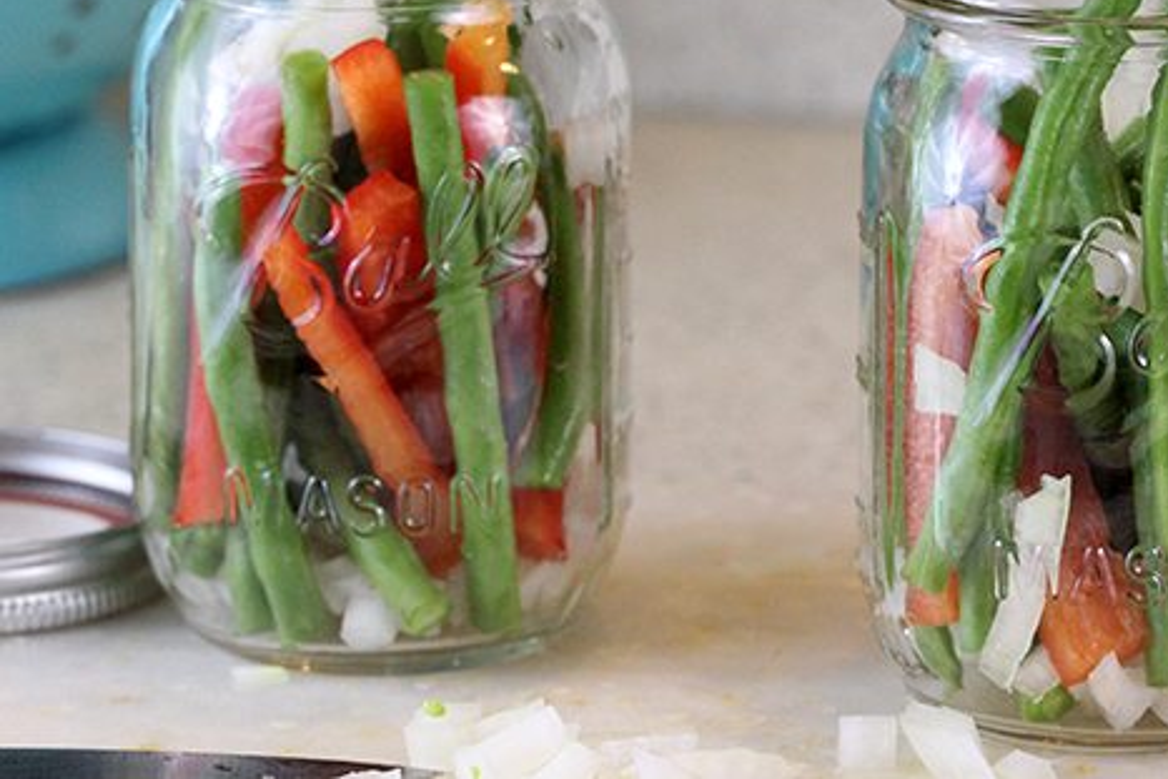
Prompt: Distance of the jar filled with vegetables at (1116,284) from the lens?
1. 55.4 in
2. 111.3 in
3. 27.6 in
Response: 3. 27.6 in

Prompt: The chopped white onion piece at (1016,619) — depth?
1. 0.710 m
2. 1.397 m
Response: 1. 0.710 m

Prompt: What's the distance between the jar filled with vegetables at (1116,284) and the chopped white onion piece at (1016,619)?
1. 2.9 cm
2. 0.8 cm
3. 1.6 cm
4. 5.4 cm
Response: 4. 5.4 cm

